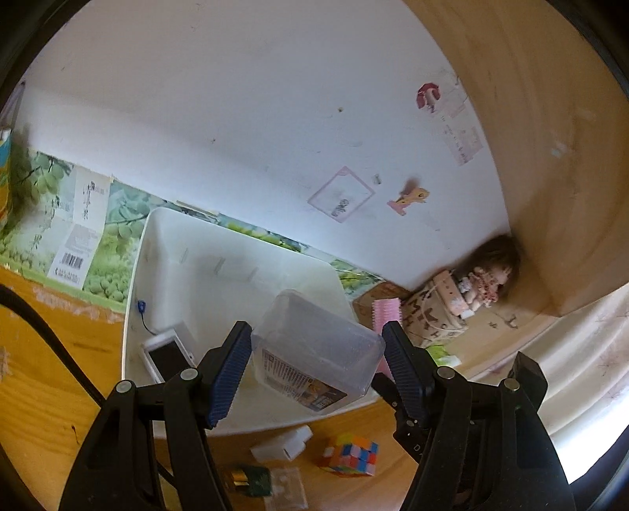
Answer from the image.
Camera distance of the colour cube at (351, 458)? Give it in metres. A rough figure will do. Roughly 0.23 metres.
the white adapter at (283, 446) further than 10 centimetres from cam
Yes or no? Yes.
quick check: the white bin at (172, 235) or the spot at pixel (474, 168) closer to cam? Going with the white bin at (172, 235).
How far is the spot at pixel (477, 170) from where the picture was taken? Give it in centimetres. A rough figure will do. Around 33 centimetres.
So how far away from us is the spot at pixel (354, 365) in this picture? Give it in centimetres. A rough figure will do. Somewhere near 10 centimetres.
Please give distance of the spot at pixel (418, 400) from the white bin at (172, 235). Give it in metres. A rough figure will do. Estimated: 0.31 metres.
